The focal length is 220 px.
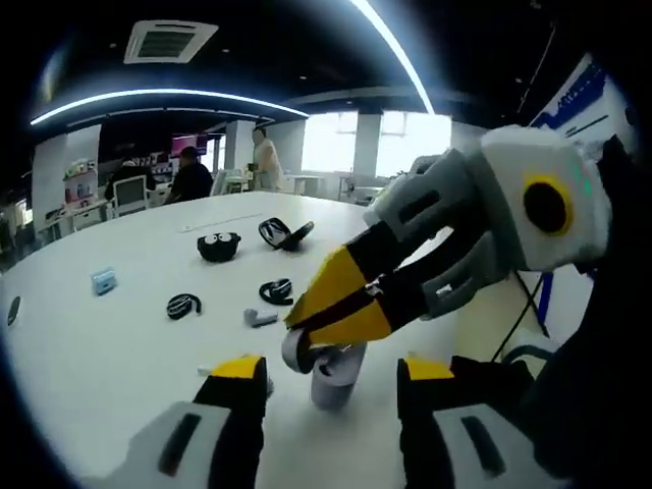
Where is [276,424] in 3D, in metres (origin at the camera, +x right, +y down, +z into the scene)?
(-0.035, 0.106, 0.103)

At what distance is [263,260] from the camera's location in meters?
0.331

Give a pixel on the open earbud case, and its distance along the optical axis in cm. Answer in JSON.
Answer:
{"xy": [331, 369], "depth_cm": 10.0}

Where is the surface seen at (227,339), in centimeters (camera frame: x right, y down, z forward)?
(-9.3, 7.5, 16.8)

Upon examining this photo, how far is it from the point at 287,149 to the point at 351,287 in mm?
6305

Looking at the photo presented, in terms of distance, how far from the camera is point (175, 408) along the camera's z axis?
0.159ft

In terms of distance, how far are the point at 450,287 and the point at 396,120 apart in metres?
4.995

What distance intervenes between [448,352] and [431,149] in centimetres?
472.5

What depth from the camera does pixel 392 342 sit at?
18.5 cm

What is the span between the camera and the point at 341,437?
3.87 inches

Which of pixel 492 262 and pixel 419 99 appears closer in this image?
pixel 492 262

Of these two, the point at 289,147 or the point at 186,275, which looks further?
the point at 289,147

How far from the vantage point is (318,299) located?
98 mm

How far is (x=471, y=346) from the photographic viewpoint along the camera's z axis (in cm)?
107.1

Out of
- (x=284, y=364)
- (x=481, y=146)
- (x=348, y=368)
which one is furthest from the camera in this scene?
(x=284, y=364)

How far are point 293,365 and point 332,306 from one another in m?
0.035

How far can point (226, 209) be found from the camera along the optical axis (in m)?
0.683

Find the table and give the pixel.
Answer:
(102, 346)

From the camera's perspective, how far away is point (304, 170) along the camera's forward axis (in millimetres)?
5396
